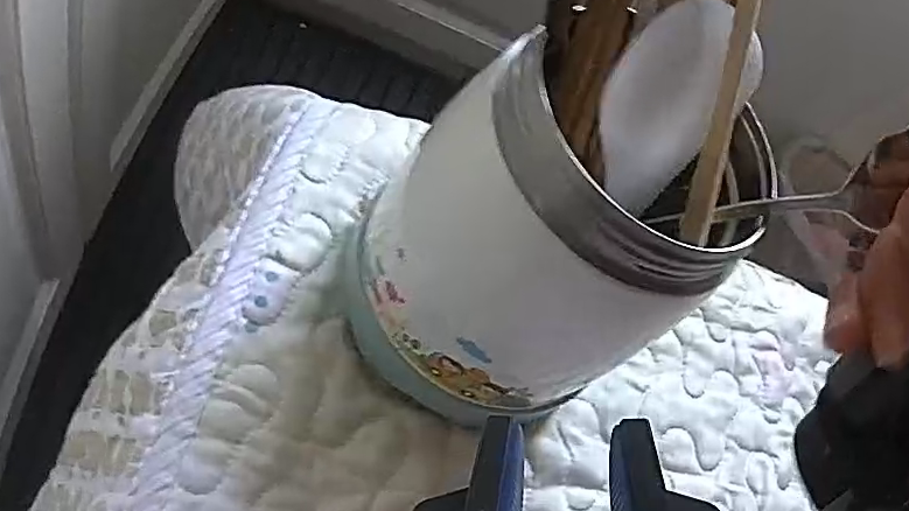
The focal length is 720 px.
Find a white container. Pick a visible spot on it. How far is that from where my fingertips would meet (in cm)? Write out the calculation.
Where the fingertips would meet: pixel (561, 459), depth: about 13.1 cm
White container: pixel (498, 285), depth: about 18.8 cm
Forward = object depth - fingertip depth = 18.8 - 13.1 = 5.7 cm
Right of the fingertips: about -1.6 cm
Down from the fingertips: about -3.1 cm
Total distance = sqrt(forward^2 + right^2 + down^2) = sqrt(5.7^2 + (-1.6)^2 + (-3.1)^2) = 6.7 cm
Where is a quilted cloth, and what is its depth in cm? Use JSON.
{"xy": [232, 464], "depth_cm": 20.6}
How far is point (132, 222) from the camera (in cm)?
64.2
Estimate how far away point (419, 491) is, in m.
0.235
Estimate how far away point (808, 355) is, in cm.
36.5
